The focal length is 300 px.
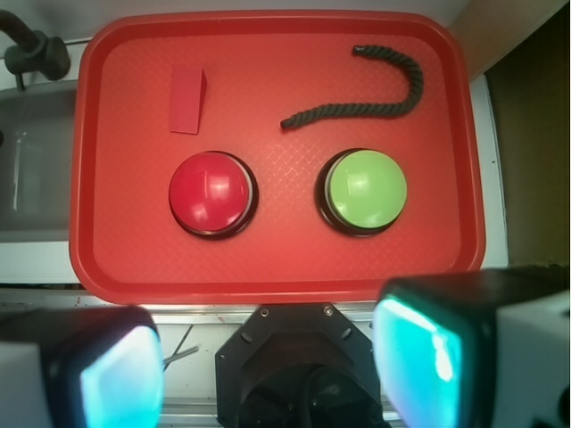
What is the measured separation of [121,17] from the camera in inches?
12.22

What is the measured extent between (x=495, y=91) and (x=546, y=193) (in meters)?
0.13

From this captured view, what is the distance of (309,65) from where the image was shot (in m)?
0.31

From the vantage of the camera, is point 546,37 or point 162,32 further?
point 162,32

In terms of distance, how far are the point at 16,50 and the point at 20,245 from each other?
0.21m

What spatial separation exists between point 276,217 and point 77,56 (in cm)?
30.7

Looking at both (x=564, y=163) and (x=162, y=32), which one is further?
(x=162, y=32)

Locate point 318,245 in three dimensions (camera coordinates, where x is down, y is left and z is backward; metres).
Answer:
(0.028, -0.047, -0.297)

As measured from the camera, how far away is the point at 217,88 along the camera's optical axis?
1.018ft

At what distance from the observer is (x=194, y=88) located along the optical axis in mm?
299

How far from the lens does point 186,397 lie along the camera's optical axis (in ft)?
0.97

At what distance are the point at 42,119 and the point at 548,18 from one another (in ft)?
1.70

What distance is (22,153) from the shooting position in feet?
1.05

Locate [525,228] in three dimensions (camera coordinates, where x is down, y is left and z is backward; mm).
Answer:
(11, -272, -293)

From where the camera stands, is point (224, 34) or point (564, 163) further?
point (224, 34)

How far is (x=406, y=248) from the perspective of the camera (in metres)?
0.30

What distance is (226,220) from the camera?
0.28m

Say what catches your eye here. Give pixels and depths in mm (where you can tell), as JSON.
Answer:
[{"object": "red button", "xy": [212, 192], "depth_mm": 272}, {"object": "wedge", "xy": [186, 100], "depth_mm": 301}, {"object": "tray", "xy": [98, 267], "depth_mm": 293}, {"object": "rope", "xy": [375, 105]}]
